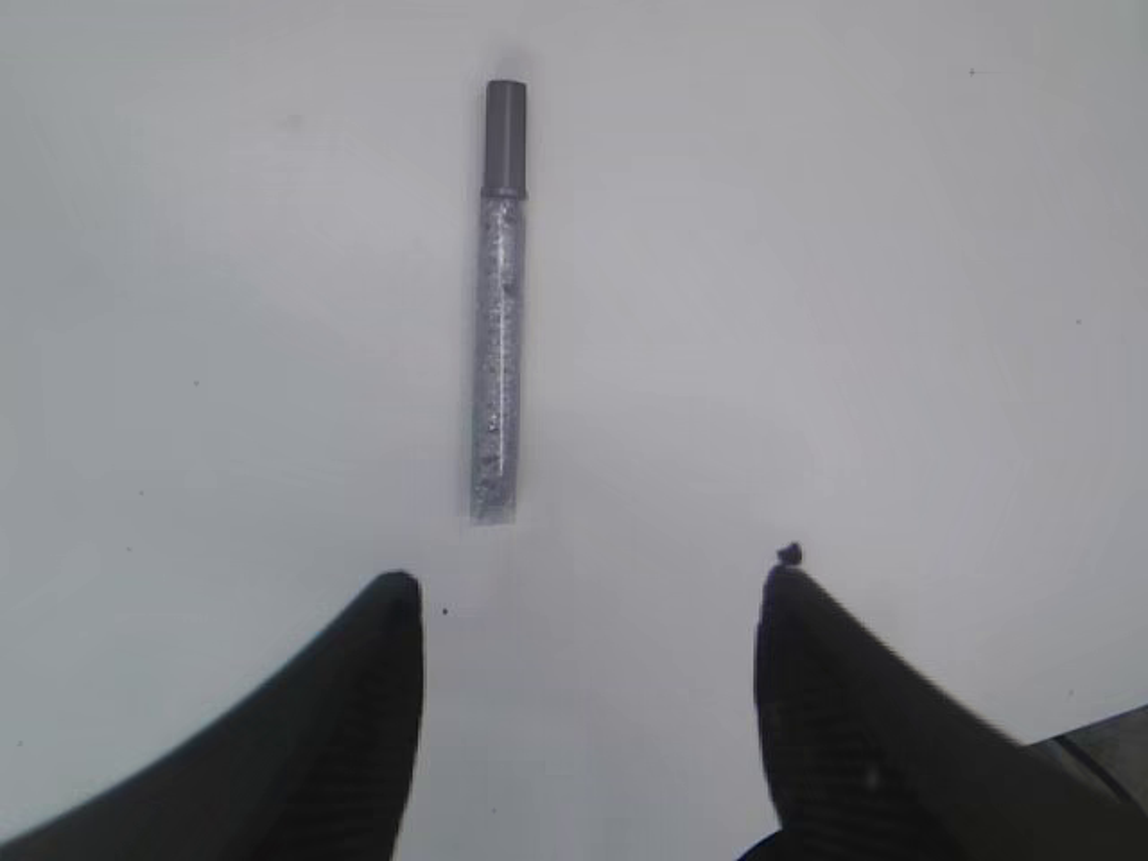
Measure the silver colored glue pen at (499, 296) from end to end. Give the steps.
True size: about 12.9 cm
Edge pixels: (492, 523), (506, 82)
Size in the image = sqrt((506 - 492)^2 + (523 - 82)^2) = 441 px
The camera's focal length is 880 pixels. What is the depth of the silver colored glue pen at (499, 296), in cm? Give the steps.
Distance = focal length * true size / size in the image = 880 * 12.9 / 441 = 25.7 cm
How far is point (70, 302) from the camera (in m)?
0.248
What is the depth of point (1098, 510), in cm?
30.9
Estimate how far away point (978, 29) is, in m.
0.282
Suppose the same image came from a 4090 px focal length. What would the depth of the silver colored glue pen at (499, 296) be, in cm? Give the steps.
Distance = focal length * true size / size in the image = 4090 * 12.9 / 441 = 119.6 cm
